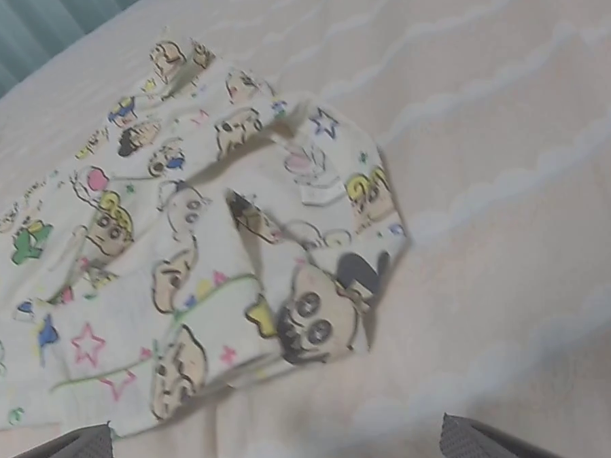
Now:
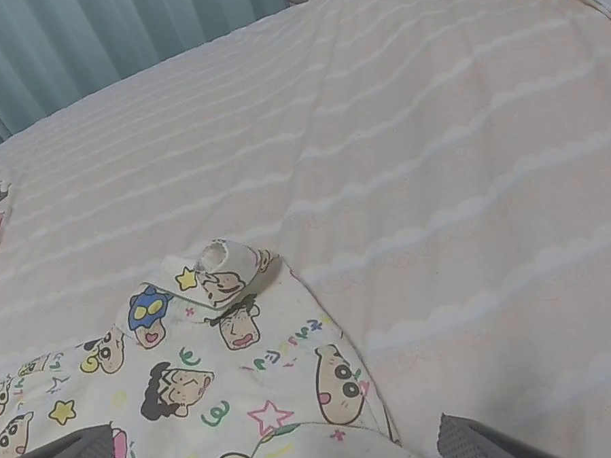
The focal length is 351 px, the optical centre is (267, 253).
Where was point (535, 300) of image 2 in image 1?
[405, 57]
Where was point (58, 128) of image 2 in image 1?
[33, 84]
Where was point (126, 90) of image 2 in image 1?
[92, 39]
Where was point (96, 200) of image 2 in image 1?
[68, 113]
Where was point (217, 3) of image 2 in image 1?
out of view
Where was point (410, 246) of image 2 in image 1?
[309, 56]
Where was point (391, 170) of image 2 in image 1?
[300, 18]
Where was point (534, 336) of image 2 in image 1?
[405, 77]
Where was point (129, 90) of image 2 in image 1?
[94, 38]
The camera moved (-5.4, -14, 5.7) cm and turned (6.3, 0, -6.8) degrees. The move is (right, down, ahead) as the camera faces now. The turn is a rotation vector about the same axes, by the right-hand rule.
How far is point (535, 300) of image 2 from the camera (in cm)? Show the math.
Same point in image 1: (405, 57)
Lens distortion: too large to triangulate
Estimated depth ~ 19.5 cm
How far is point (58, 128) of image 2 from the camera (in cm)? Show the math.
Same point in image 1: (33, 84)
Lens distortion: too large to triangulate
Estimated depth ~ 92.7 cm
